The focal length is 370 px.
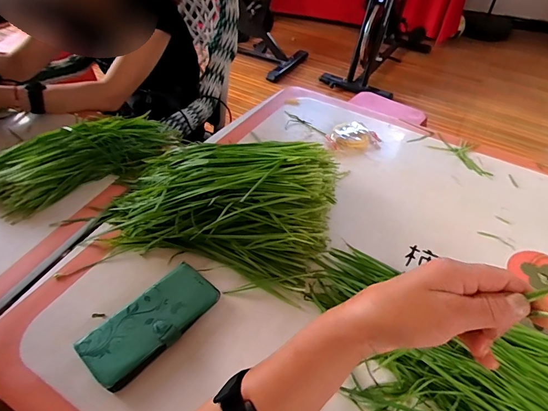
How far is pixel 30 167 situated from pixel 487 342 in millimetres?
648

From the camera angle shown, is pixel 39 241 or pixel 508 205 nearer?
pixel 39 241

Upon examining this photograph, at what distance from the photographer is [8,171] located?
1.915ft

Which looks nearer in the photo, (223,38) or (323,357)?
(323,357)

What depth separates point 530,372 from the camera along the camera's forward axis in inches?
15.77

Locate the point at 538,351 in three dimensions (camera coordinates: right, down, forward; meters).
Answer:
(0.295, 0.163, 0.413)

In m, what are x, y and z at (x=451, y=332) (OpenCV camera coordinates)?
(0.116, 0.083, 0.243)

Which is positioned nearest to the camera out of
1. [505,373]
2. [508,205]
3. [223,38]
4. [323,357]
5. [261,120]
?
[323,357]

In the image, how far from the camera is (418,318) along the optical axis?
0.243 m

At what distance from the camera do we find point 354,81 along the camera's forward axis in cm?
225.8

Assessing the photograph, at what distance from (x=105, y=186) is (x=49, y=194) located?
3.25 inches

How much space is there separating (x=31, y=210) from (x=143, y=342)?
1.044ft

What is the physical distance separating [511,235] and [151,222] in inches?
21.75

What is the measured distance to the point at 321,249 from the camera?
0.544m

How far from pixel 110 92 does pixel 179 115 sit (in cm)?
17.1

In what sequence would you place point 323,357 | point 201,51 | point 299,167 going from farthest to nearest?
point 201,51 > point 299,167 > point 323,357

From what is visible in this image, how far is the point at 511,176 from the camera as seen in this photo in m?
0.696

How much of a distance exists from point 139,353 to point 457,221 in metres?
0.509

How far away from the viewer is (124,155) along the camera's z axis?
0.679 meters

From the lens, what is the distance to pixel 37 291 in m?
0.493

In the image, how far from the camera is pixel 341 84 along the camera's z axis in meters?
2.272

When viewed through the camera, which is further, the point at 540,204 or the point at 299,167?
the point at 540,204

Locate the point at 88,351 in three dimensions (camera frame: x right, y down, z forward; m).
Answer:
(-0.209, 0.164, 0.423)
